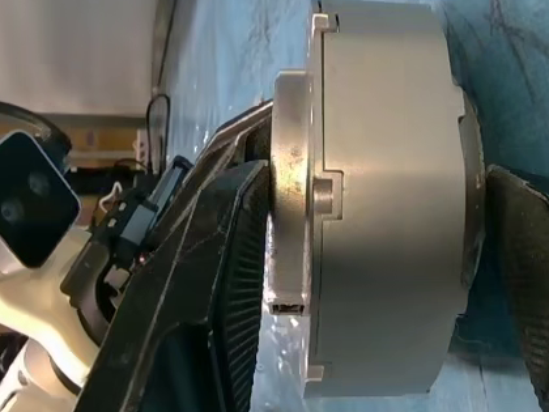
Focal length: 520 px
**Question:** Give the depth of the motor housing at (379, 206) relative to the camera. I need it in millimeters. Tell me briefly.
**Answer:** The motor housing at (379, 206) is at a depth of 88 mm.

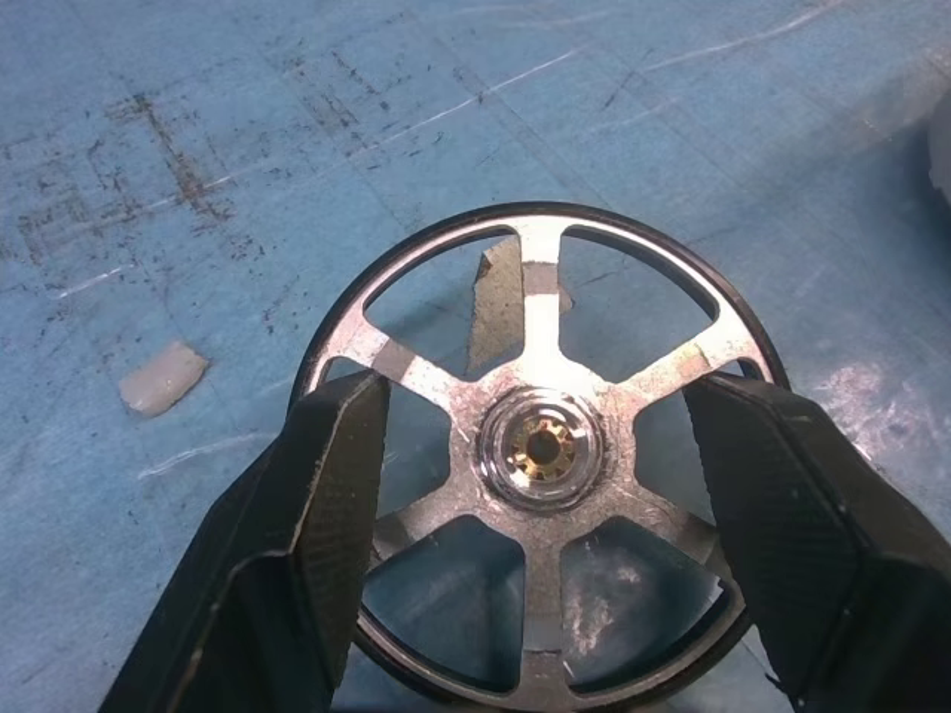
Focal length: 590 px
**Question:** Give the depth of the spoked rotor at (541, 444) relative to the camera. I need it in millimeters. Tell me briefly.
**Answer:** The spoked rotor at (541, 444) is at a depth of 97 mm.

